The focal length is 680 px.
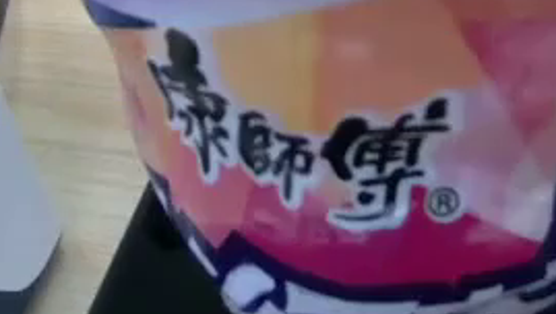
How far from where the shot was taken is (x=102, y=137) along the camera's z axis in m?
0.257

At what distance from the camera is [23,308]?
0.196 metres

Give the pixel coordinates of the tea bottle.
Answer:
(406, 11)

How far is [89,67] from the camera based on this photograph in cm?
29.1

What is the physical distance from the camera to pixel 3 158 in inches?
6.97

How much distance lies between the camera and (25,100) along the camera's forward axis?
27.9 cm

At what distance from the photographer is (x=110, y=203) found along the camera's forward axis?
0.234 m

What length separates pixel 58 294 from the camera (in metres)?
0.210
